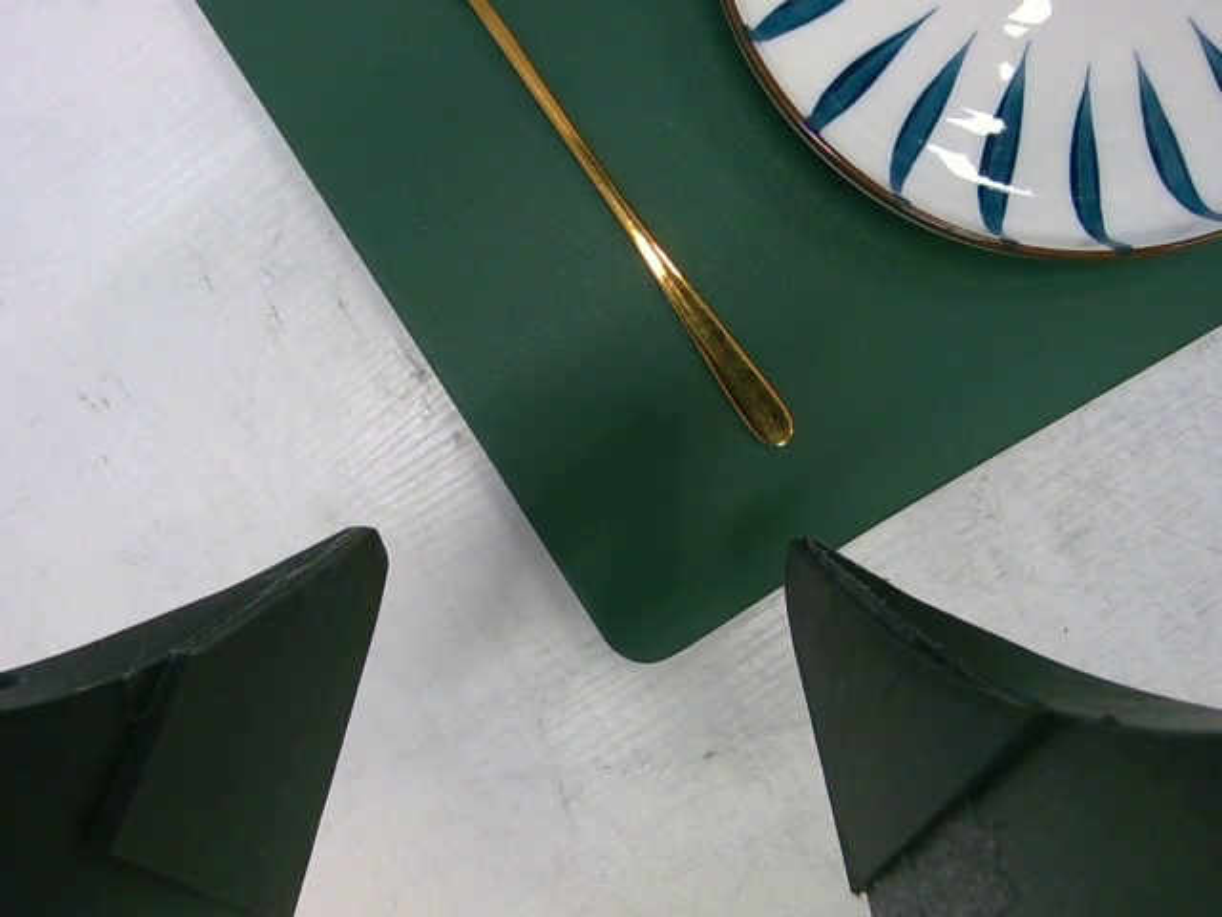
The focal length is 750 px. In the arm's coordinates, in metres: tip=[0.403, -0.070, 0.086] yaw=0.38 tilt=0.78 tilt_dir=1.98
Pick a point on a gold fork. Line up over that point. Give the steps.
Gold fork: at (757, 402)
Where the gripper would land: (599, 501)
Offset right in the image ≈ 0.045 m
Offset up in the image ≈ 0.029 m
Image right, in the arm's axes = (cos(yaw), sin(yaw)) = (cos(0.38), sin(0.38)) = (0.929, 0.371)
Image up, in the arm's axes = (-sin(yaw), cos(yaw)) = (-0.371, 0.929)
Move = offset right · image right + offset up · image up = 0.045 · (0.929, 0.371) + 0.029 · (-0.371, 0.929) = (0.031, 0.044) m
Goal = tip + move = (0.403, -0.070) + (0.031, 0.044) = (0.434, -0.026) m
Distance to move = √(0.031² + 0.044²) = 0.054 m
Lined up to begin with (within 0.02 m)? 0.054 ≥ 0.02, so no
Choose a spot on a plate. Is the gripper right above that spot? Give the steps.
Plate: at (1020, 125)
Where the gripper would land: (599, 501)
Offset right in the image ≈ 0.111 m
Offset up in the image ≈ 0.103 m
Image right, in the arm's axes = (cos(yaw), sin(yaw)) = (cos(0.38), sin(0.38)) = (0.929, 0.371)
Image up, in the arm's axes = (-sin(yaw), cos(yaw)) = (-0.371, 0.929)
Move = offset right · image right + offset up · image up = 0.111 · (0.929, 0.371) + 0.103 · (-0.371, 0.929) = (0.065, 0.137) m
Goal = tip + move = (0.403, -0.070) + (0.065, 0.137) = (0.468, 0.067) m
Distance to move = √(0.065² + 0.137²) = 0.152 m
Lined up (within 0.02 m)? 0.152 ≥ 0.02, so no
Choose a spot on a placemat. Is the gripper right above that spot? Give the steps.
Placemat: at (919, 352)
Where the gripper would land: (599, 501)
Offset right in the image ≈ 0.091 m
Offset up in the image ≈ 0.043 m
Image right, in the arm's axes = (cos(yaw), sin(yaw)) = (cos(0.38), sin(0.38)) = (0.929, 0.371)
Image up, in the arm's axes = (-sin(yaw), cos(yaw)) = (-0.371, 0.929)
Move = offset right · image right + offset up · image up = 0.091 · (0.929, 0.371) + 0.043 · (-0.371, 0.929) = (0.069, 0.074) m
Goal = tip + move = (0.403, -0.070) + (0.069, 0.074) = (0.472, 0.004) m
Distance to move = √(0.069² + 0.074²) = 0.101 m
Lined up (within 0.02 m)? 0.101 ≥ 0.02, so no
